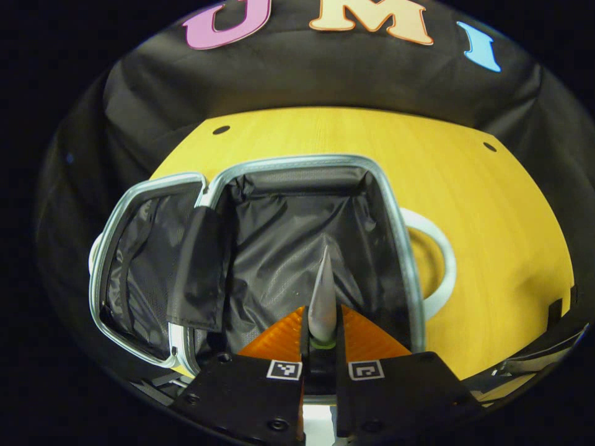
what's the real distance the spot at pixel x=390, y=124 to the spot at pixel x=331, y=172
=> Approximately 35.1 cm.
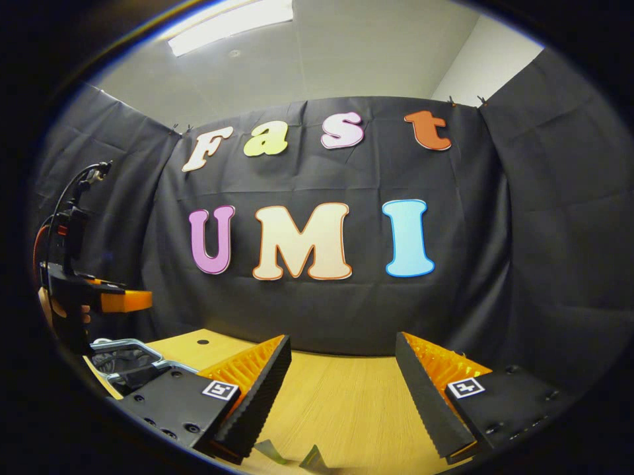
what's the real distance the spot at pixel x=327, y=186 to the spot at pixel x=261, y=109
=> Approximately 74.4 cm.
